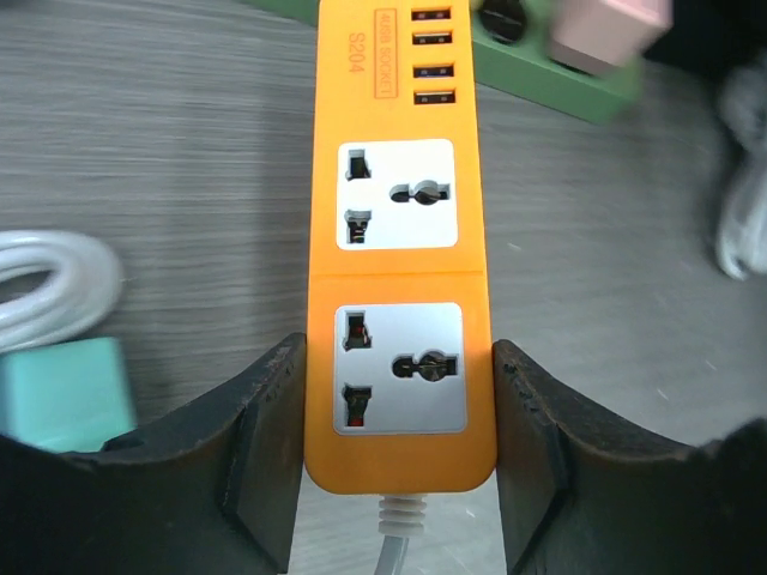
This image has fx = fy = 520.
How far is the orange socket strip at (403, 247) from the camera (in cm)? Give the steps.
True size: about 4.8 cm
Edges: (310, 247), (484, 247)
Apparent size = 484 - 310 = 174 px
Depth = focal length * true size / apparent size = 520 * 4.8 / 174 = 14.3 cm
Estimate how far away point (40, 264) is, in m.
0.185
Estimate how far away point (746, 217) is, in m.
0.310
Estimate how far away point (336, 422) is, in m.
0.132
